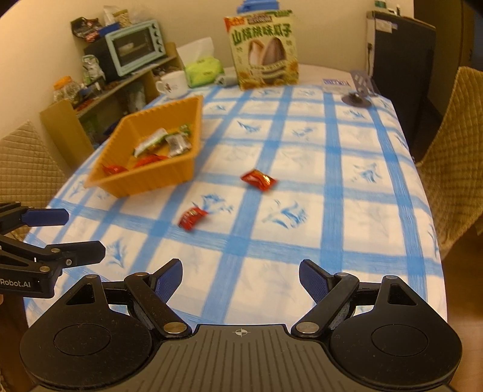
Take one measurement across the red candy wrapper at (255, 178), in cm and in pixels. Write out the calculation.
Real size ≈ 4.2 cm
Endpoints: (246, 173), (271, 186)
Size in the image = sqrt((271 - 246)^2 + (186 - 173)^2) = 28 px
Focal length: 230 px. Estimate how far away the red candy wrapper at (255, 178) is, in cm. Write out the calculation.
Distance from the camera = focal length * real size / size in the image = 230 * 4.2 / 28 = 34.5 cm
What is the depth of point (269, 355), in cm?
4.6
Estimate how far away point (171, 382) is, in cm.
3.7
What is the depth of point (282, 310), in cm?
21.8
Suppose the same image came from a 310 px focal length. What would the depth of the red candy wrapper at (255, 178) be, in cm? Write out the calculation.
Distance from the camera = focal length * real size / size in the image = 310 * 4.2 / 28 = 46.5 cm
